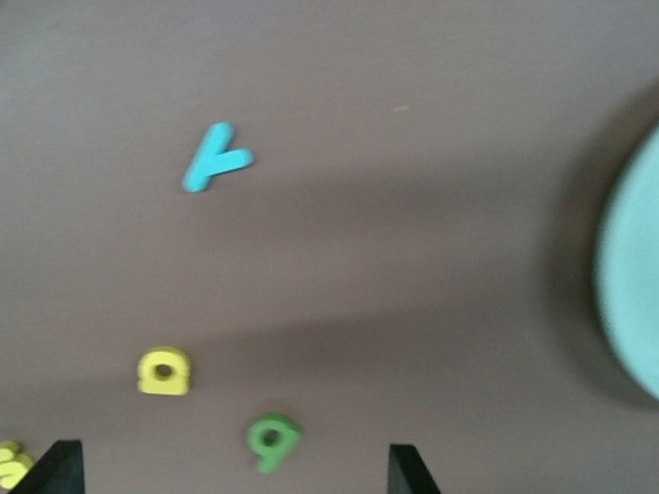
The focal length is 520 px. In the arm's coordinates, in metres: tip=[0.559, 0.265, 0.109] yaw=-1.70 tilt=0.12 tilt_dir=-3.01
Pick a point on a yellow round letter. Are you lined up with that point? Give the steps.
Yellow round letter: at (164, 372)
Going straight down, the gripper lands at: (245, 328)
Offset right in the picture ≈ -0.044 m
Offset up in the picture ≈ -0.024 m
Picture right, in the arm's axes = (cos(yaw), sin(yaw)) = (cos(-1.70), sin(-1.70)) = (-0.129, -0.992)
Picture up, in the arm's axes = (-sin(yaw), cos(yaw)) = (0.992, -0.129)
Move = offset right · picture right + offset up · picture up = -0.044 · (-0.129, -0.992) + (-0.024) · (0.992, -0.129) = (-0.018, 0.047) m
Target = tip + move = (0.559, 0.265) + (-0.018, 0.047) = (0.541, 0.312) m
Length of the move = √((-0.018)² + 0.047²) = 0.050 m
Lined up (within 0.02 m)? 0.050 ≥ 0.02, so no
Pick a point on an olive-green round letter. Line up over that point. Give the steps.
Olive-green round letter: at (274, 440)
Going straight down, the gripper lands at: (245, 328)
Offset right in the picture ≈ 0.015 m
Offset up in the picture ≈ -0.068 m
Picture right, in the arm's axes = (cos(yaw), sin(yaw)) = (cos(-1.70), sin(-1.70)) = (-0.129, -0.992)
Picture up, in the arm's axes = (-sin(yaw), cos(yaw)) = (0.992, -0.129)
Move = offset right · picture right + offset up · picture up = 0.015 · (-0.129, -0.992) + (-0.068) · (0.992, -0.129) = (-0.069, -0.006) m
Target = tip + move = (0.559, 0.265) + (-0.069, -0.006) = (0.490, 0.259) m
Length of the move = √((-0.069)² + (-0.006)²) = 0.069 m
Lined up already (within 0.02 m)? 0.069 ≥ 0.02, so no
